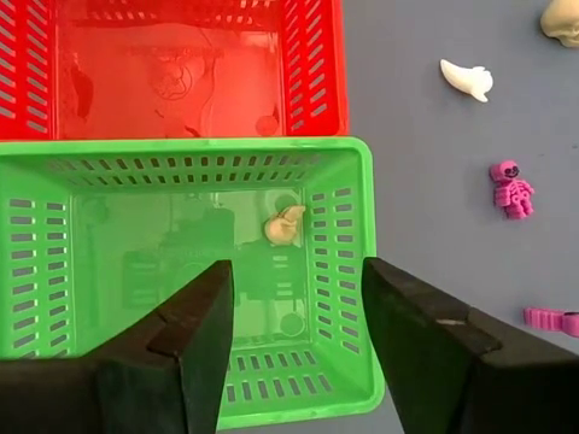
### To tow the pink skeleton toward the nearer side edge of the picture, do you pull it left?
no

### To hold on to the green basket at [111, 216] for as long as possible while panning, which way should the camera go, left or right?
left

